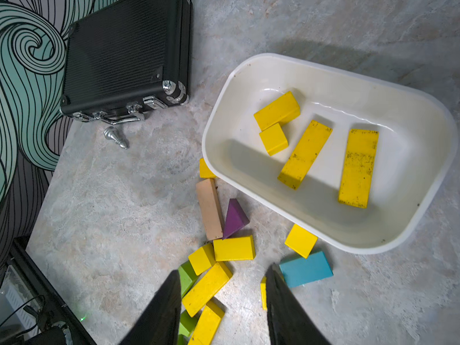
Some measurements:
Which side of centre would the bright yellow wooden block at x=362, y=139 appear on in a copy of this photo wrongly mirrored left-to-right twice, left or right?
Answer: right
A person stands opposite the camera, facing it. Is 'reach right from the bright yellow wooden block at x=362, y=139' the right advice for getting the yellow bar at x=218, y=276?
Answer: yes
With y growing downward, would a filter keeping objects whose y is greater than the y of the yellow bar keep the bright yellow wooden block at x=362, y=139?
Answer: no
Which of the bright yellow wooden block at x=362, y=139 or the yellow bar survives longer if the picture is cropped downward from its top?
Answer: the yellow bar
